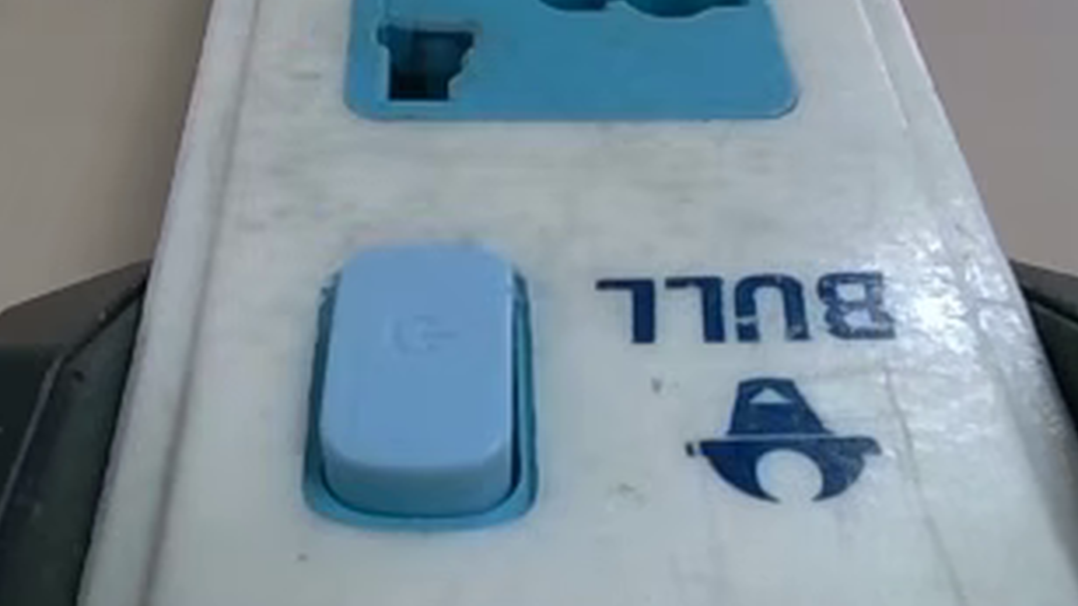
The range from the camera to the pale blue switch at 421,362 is 78 millimetres.
